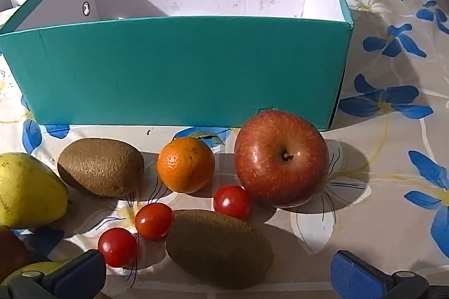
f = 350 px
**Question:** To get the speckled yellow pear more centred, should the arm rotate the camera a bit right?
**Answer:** no

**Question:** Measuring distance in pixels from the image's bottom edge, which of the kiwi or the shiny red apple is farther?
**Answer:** the shiny red apple

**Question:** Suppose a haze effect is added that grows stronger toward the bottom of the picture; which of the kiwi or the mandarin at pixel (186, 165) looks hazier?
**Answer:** the kiwi

